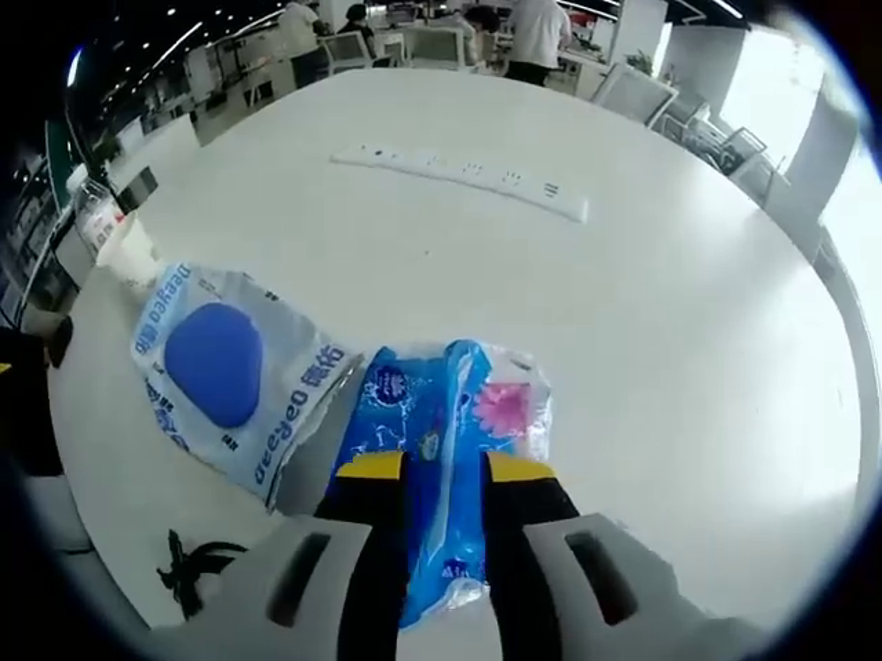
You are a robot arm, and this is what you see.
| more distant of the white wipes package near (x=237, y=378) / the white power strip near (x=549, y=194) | the white power strip |
